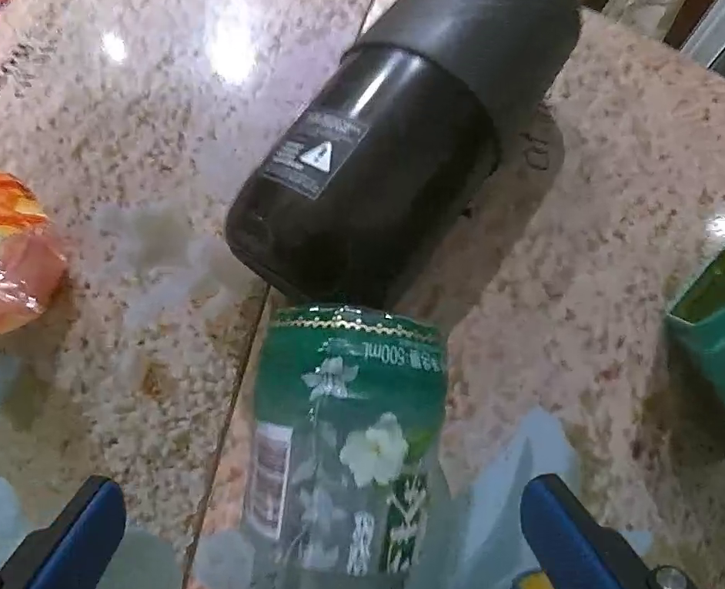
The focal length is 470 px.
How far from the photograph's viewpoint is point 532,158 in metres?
0.206

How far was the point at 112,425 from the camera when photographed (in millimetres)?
180

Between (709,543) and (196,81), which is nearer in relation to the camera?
(709,543)

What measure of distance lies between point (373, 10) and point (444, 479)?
0.239 metres

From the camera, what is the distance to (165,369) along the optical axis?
18.6 centimetres

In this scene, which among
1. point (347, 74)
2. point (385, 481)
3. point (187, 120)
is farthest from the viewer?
point (187, 120)

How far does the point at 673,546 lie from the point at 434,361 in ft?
0.522

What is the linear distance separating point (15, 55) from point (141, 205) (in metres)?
0.203

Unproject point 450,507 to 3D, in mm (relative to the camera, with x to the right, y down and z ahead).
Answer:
(36, 83, 170)

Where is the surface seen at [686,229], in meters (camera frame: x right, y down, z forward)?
(0.164, -0.037, 0.197)

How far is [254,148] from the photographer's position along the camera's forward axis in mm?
210

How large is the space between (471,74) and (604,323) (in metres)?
0.118

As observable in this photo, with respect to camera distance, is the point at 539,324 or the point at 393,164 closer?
the point at 393,164

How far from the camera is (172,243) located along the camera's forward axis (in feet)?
0.654

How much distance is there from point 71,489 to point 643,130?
1.105 ft

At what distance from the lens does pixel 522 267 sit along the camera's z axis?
0.634 feet

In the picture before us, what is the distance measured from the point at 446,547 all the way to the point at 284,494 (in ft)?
0.278

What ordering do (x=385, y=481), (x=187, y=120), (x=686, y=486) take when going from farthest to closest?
1. (x=187, y=120)
2. (x=686, y=486)
3. (x=385, y=481)

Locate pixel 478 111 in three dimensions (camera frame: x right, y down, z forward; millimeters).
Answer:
(38, -59, 141)

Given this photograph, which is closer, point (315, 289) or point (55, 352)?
point (315, 289)

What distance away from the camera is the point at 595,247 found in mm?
195

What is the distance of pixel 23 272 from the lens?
16.4 cm

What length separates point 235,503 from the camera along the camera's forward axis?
0.172 meters
